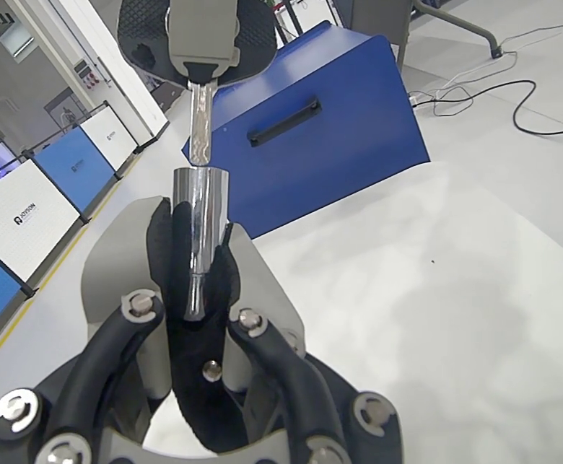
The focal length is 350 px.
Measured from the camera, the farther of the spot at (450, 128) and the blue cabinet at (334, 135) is the spot at (450, 128).
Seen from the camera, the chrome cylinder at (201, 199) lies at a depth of 10.9 cm.
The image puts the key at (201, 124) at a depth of 12.3 cm.
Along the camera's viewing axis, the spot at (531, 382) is 32.1 cm out.
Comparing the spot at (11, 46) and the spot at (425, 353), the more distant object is the spot at (11, 46).
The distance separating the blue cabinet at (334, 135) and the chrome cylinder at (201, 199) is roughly 60.3 cm.
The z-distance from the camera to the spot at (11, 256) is 289.9 cm.
